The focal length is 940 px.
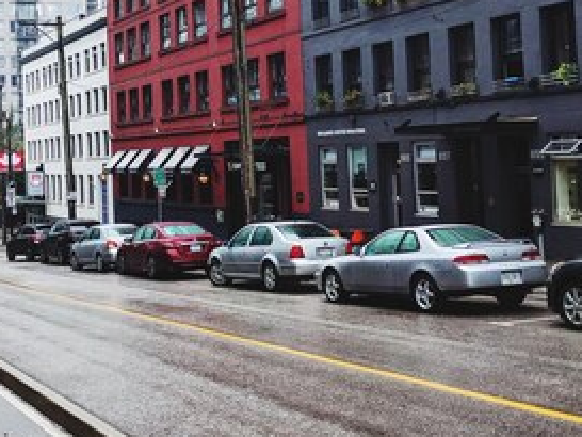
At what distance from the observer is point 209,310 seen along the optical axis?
692 inches

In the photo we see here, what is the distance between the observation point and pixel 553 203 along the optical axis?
24257 millimetres

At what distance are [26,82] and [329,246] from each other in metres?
54.6

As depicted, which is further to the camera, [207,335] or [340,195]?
[340,195]

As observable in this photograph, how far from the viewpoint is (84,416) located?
28.6 ft

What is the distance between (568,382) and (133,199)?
41.3 m

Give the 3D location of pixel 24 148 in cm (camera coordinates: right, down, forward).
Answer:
(-2097, -543, 7226)

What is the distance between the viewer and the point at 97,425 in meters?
8.38

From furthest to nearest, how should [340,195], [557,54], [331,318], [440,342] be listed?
[340,195], [557,54], [331,318], [440,342]

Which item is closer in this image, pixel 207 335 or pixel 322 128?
pixel 207 335

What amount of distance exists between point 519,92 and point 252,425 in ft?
59.6

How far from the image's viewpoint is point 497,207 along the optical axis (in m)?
26.0

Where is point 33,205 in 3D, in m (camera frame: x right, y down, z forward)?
(-17.28, -0.75, 61.91)

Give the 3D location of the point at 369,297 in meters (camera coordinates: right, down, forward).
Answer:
(1.44, 1.46, 18.65)

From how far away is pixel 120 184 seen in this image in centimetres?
5119

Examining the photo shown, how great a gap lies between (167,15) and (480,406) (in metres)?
38.8

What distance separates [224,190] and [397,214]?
38.2 feet

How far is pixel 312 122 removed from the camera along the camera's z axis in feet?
110

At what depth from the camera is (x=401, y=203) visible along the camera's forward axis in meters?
29.7

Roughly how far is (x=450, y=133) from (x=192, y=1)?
20.0 m

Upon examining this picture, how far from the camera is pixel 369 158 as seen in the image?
30528 millimetres

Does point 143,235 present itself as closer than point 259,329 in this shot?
No

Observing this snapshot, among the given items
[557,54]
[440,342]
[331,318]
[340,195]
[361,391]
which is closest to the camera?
[361,391]
